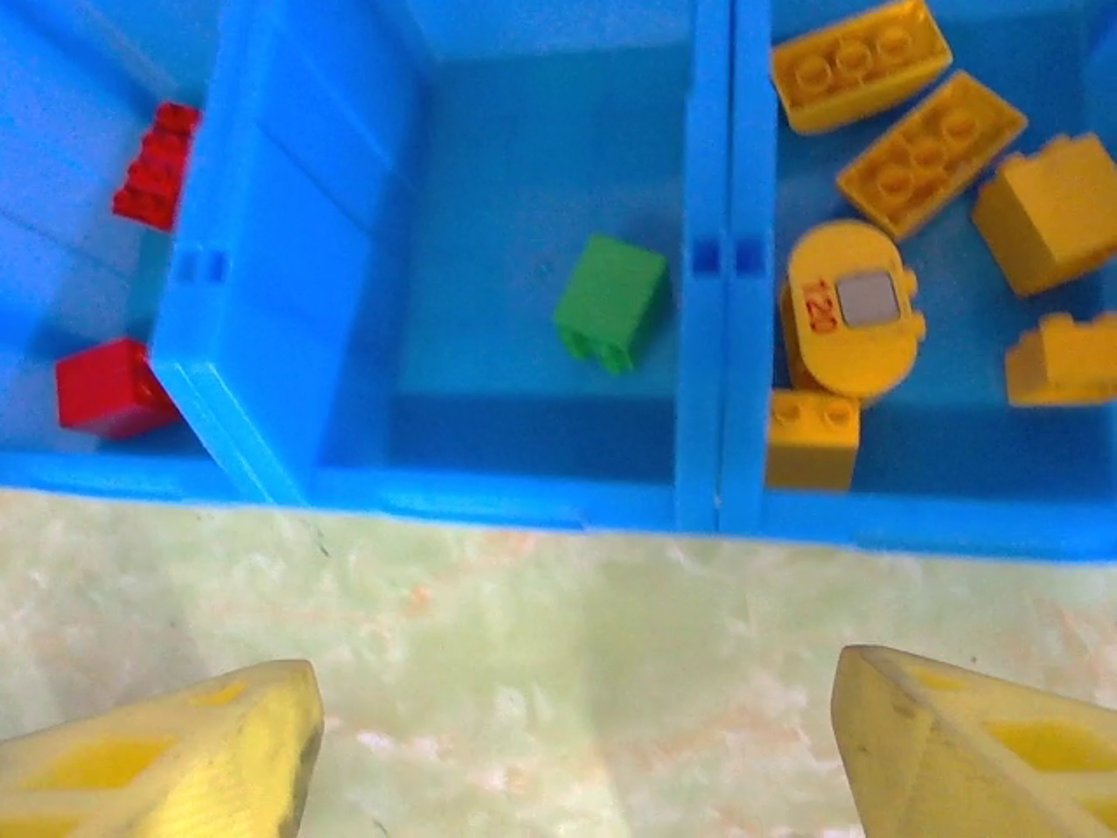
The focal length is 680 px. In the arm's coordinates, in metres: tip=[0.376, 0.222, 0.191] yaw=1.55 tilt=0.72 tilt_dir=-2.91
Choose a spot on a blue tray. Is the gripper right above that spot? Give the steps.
Blue tray: pixel (526, 503)
Spot straight below the gripper: (675, 628)
Error right in the image ~ -0.042 m
Error up in the image ~ 0.043 m
Image right, in the arm's axes = (cos(yaw), sin(yaw)) = (cos(1.55), sin(1.55)) = (0.021, 1.000)
Image up, in the arm's axes = (-sin(yaw), cos(yaw)) = (-1.000, 0.021)
Move = error right * image right + error up * image up = -0.042 * (0.021, 1.000) + 0.043 * (-1.000, 0.021) = (-0.044, -0.041) m
New position = tip + move = (0.376, 0.222) + (-0.044, -0.041) = (0.332, 0.181) m
Length of the move = sqrt((-0.044)**2 + (-0.041)**2) = 0.060 m
Lined up (within 0.02 m)? 0.060 >= 0.02, so no
